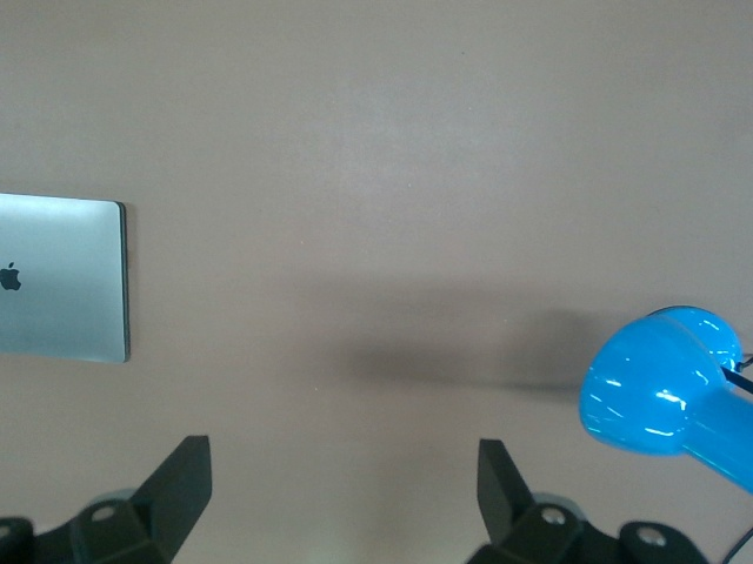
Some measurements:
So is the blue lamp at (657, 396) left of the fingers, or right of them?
right
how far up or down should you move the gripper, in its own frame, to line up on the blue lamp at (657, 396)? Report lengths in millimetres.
down 39
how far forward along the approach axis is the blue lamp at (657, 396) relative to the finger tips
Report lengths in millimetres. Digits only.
152
